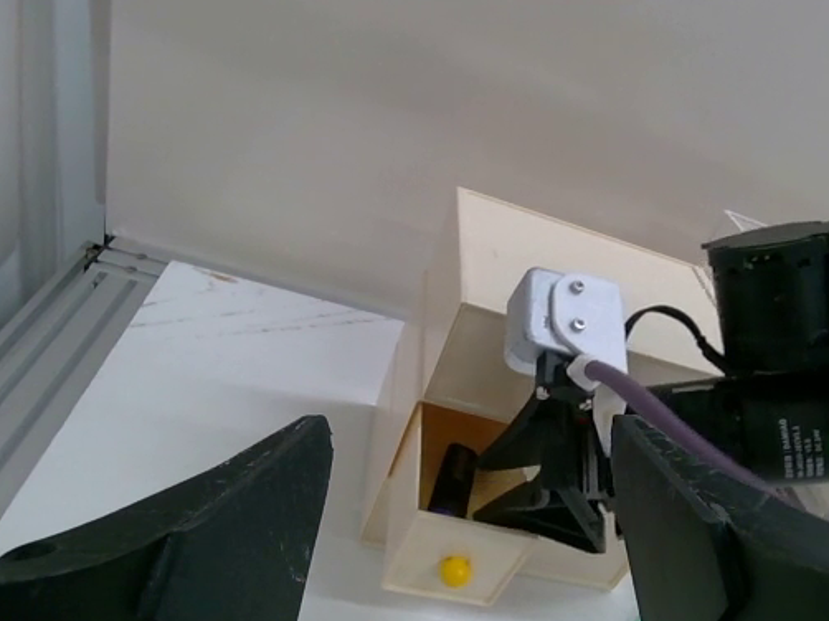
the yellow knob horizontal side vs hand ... left
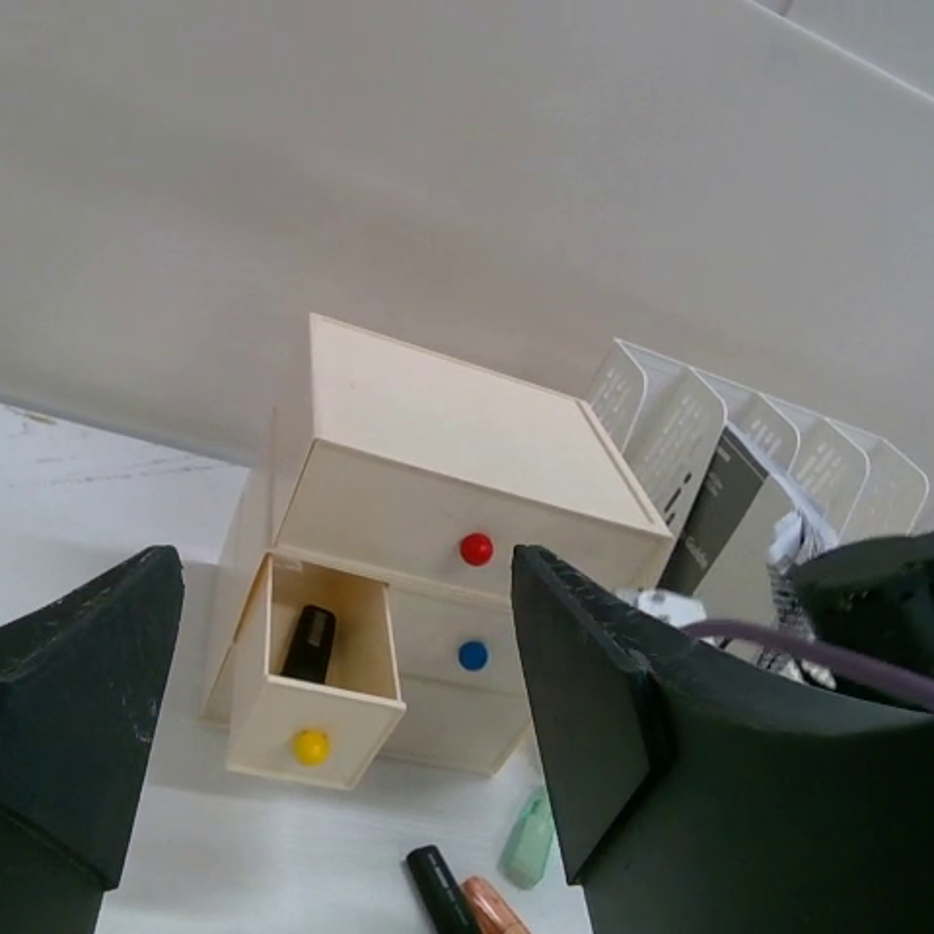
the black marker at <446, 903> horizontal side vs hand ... right
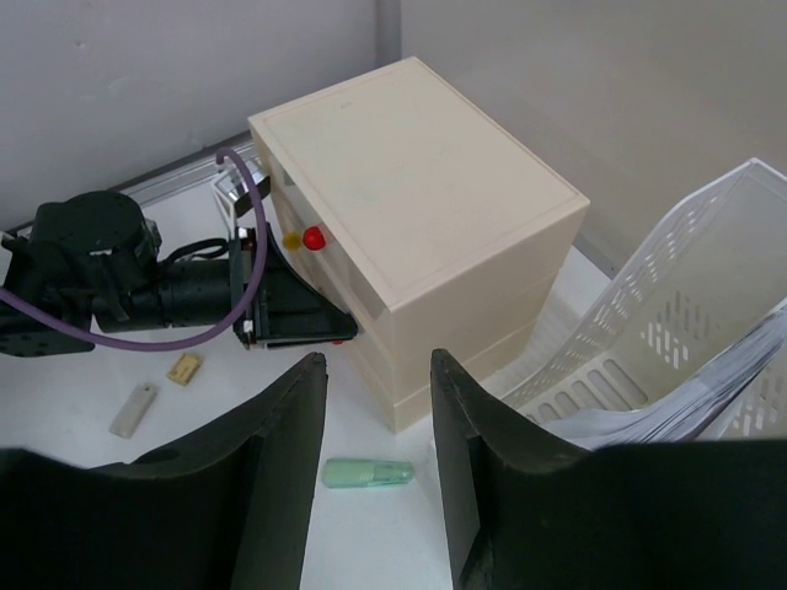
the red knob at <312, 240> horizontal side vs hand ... left
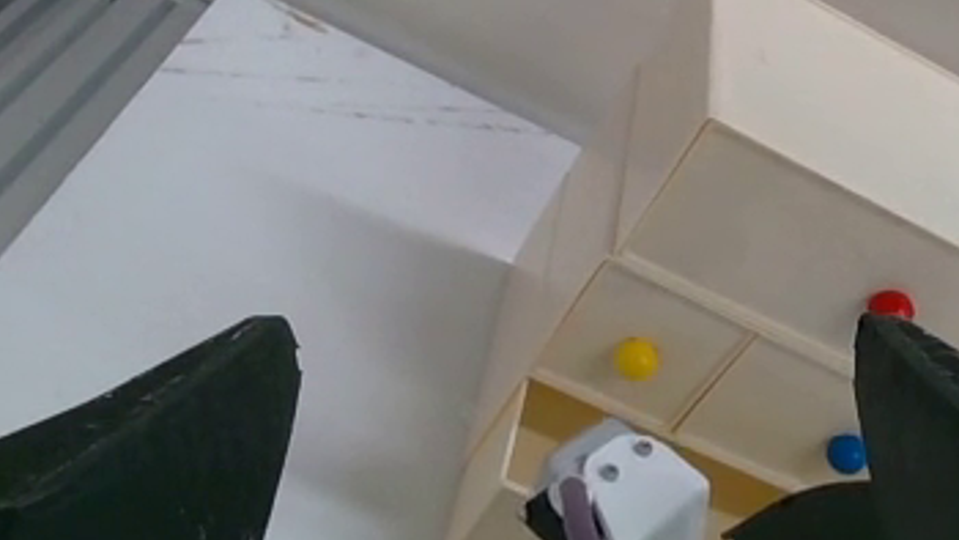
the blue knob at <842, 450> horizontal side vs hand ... right
